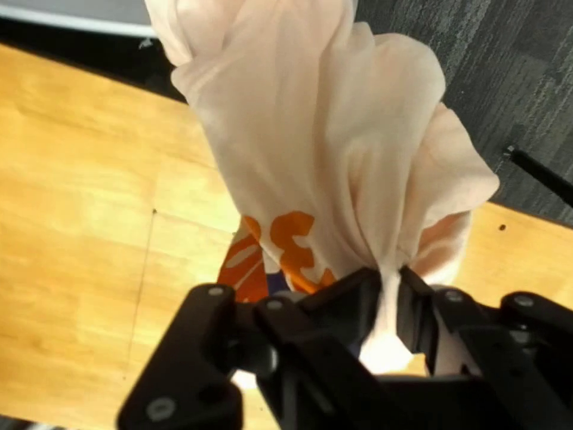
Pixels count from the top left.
shirt pixel	<299, 118>
